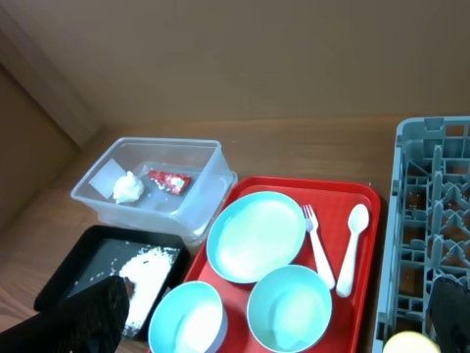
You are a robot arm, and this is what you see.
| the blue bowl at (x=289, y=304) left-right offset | 0.5 in to the right |
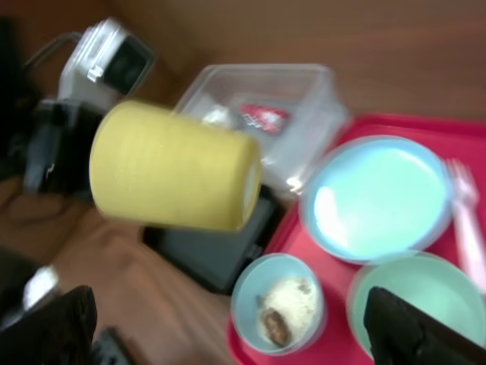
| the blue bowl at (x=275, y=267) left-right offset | 2.4 in to the right |
